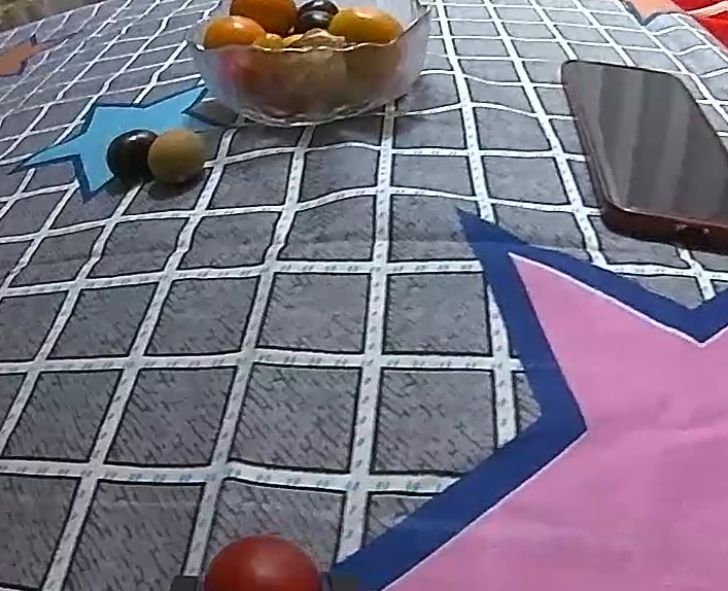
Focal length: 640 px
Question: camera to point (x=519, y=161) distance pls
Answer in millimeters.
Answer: 276 millimeters

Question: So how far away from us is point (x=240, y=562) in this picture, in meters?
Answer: 0.101 meters

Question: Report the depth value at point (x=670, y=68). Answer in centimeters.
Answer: 36.9 centimeters

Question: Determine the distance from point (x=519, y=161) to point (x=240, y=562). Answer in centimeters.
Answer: 22.4 centimeters

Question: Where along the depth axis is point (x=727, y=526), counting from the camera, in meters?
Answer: 0.141 meters

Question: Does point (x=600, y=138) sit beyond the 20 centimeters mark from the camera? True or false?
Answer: true

